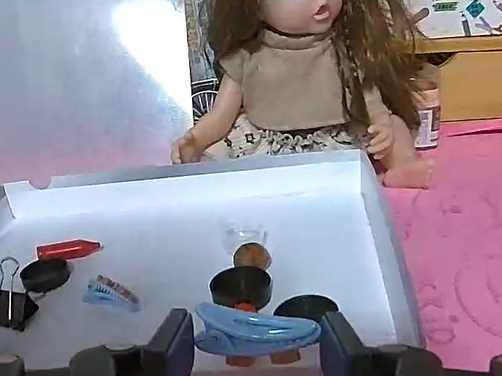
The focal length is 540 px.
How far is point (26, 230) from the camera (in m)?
0.41
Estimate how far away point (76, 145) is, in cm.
47.1
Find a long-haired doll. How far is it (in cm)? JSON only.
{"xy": [311, 39], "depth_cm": 42.0}
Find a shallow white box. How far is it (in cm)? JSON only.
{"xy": [161, 220], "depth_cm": 39.7}
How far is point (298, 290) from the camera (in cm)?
30.1
